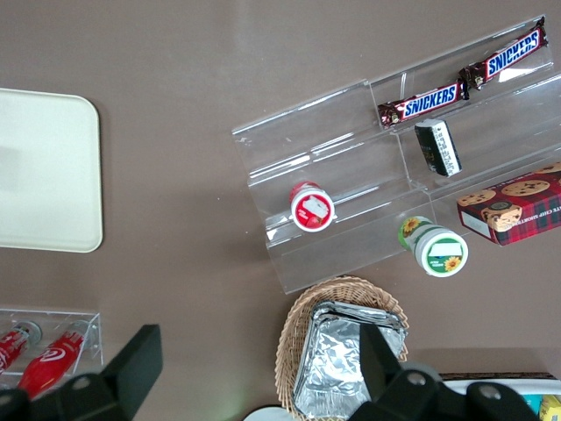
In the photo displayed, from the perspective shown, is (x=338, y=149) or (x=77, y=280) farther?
(x=77, y=280)

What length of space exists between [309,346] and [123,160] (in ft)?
1.39

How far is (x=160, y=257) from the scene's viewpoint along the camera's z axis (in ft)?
1.98

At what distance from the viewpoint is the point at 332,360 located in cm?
55.8

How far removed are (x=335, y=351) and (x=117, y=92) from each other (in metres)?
0.53

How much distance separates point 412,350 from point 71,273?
0.63m

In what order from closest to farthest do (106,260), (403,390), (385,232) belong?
(403,390)
(385,232)
(106,260)

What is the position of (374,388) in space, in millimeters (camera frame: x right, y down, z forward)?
(30, 62, 120)

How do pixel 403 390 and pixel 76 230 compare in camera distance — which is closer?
pixel 403 390

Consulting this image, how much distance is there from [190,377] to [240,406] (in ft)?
0.37

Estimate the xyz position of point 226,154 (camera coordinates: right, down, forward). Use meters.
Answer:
(-0.096, -0.086, 0.562)

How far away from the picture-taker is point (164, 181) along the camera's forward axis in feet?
1.87

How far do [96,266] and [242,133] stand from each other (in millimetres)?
342

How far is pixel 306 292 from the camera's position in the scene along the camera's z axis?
1.979ft

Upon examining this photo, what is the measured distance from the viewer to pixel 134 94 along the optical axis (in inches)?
21.06

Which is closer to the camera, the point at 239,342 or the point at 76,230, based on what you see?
the point at 76,230

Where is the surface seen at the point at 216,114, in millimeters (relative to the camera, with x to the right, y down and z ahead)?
(-109, -147, 545)

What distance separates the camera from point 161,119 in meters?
0.55

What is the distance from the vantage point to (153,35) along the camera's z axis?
0.51m

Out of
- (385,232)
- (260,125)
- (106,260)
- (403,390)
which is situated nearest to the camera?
(403,390)

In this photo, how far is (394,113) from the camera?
1.615ft

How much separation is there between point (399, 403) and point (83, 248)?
0.62 metres

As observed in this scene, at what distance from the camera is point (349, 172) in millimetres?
572
